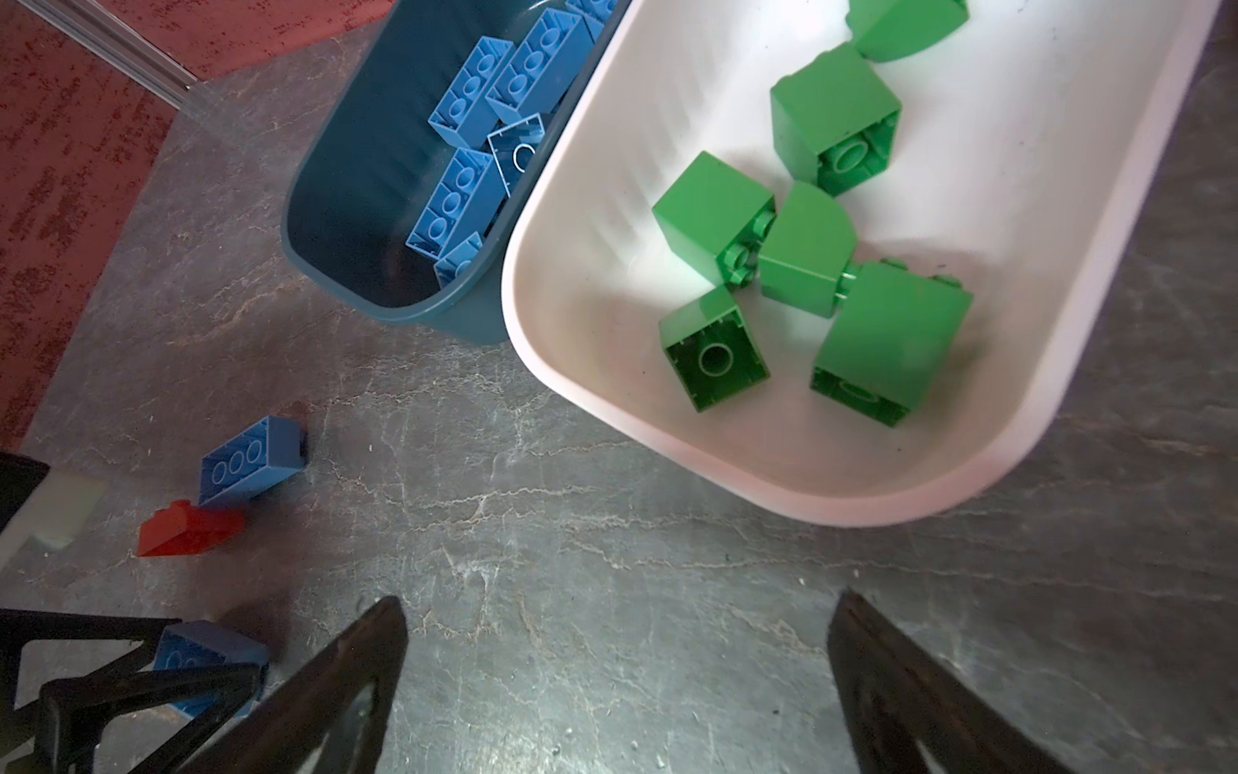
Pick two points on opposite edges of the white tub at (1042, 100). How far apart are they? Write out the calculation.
Actual size ≈ 16.5 cm
Edge pixels: (588, 90), (1103, 299)
Apparent size = √((1103 - 588)² + (299 - 90)²) = 556 px
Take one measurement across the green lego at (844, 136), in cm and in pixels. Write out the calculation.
Actual size ≈ 4.9 cm
Edge pixels: (803, 69), (869, 178)
Apparent size = √((869 - 803)² + (178 - 69)²) = 127 px
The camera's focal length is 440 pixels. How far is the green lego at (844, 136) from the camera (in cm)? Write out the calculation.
Depth = focal length · actual size / apparent size = 440 · 4.9 / 127 = 17.0 cm
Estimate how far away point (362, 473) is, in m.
0.255
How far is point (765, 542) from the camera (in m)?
0.166
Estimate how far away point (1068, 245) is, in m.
0.108
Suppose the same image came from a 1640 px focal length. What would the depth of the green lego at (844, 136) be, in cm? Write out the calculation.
Depth = focal length · actual size / apparent size = 1640 · 4.9 / 127 = 63.3 cm
